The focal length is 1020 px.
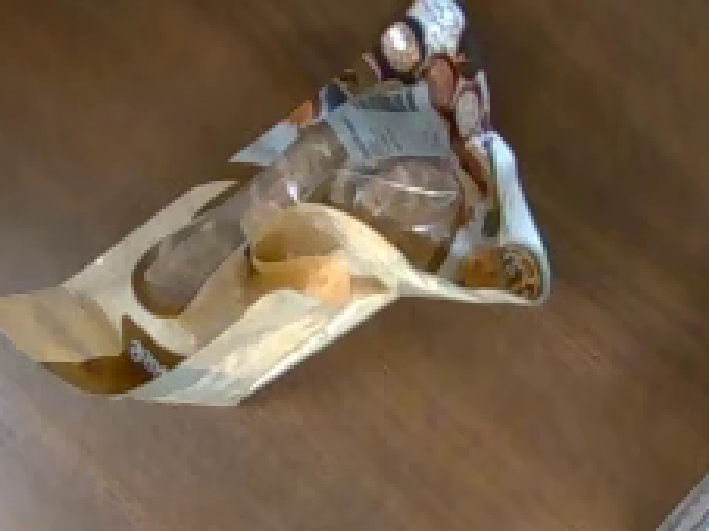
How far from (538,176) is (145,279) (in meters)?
0.154

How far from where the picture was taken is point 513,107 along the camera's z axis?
40.9 centimetres

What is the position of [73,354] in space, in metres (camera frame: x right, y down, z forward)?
(-0.108, 0.034, 0.378)

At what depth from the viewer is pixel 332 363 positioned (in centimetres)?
40.5

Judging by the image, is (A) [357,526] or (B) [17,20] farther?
(B) [17,20]

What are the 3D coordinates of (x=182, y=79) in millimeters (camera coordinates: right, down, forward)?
(-73, -78, 427)

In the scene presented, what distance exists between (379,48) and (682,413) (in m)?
0.175

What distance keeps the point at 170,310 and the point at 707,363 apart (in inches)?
7.61

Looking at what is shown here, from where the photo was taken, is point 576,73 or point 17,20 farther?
point 17,20

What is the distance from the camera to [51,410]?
1.374ft

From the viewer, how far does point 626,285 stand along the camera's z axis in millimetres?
395

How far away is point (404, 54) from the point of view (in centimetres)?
40.6

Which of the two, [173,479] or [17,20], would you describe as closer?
[173,479]

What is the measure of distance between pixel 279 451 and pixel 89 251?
0.385ft

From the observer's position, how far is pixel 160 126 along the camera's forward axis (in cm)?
42.6

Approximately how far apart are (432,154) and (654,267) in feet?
0.305

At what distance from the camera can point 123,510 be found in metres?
0.410

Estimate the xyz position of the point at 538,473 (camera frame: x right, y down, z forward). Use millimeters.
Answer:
(66, 77, 391)

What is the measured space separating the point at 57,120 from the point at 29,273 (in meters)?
0.068

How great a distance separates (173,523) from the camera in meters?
0.406

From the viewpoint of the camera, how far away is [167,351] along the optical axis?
0.374 meters
